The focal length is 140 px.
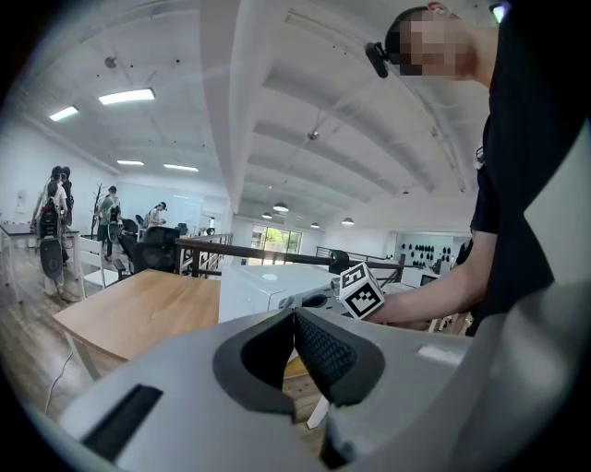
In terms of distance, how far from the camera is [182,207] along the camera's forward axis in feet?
14.273

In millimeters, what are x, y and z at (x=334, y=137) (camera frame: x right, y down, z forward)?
(969, -2448, 2902)

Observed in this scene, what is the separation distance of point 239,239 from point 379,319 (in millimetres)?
5973

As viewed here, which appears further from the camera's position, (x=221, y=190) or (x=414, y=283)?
(x=221, y=190)

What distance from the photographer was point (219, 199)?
495.2 cm

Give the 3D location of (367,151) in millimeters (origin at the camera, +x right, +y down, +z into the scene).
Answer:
(1946, -2313, 3127)

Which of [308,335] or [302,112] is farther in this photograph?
[302,112]

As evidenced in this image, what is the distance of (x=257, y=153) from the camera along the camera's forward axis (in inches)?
156.32

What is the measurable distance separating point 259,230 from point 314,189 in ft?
9.507

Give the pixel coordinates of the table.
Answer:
(138, 310)

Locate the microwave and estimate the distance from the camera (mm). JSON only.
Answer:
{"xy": [267, 281], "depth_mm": 403}

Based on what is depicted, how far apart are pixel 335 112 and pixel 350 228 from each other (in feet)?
16.505

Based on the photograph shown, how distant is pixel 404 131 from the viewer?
2.052 m

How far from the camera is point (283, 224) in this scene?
6.042m

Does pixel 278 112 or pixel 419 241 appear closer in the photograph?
pixel 278 112

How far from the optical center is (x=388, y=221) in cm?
515.1

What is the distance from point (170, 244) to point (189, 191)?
4.885m

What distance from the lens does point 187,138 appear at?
3.084 metres

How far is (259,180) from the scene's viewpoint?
534.6 centimetres
